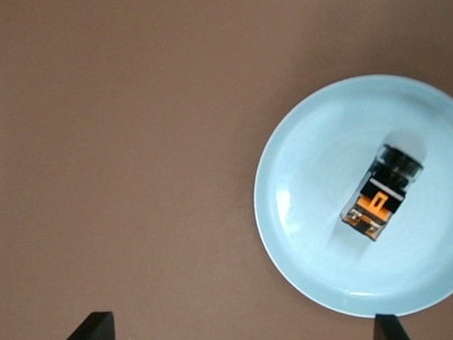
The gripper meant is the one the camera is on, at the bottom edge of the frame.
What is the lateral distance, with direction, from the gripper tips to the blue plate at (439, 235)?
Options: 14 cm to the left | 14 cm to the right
14 cm to the right
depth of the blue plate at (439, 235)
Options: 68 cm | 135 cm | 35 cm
35 cm
